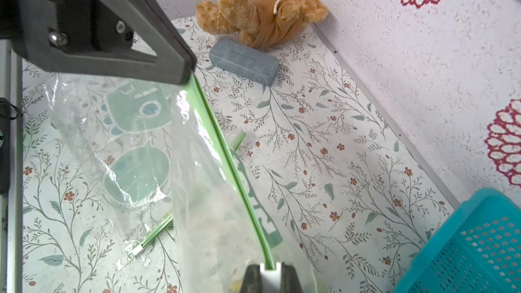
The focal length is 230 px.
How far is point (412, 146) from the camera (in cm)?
53.3
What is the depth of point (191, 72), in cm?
12.3
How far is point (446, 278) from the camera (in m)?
0.389
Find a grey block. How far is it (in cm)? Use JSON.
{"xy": [232, 56], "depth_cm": 53.7}
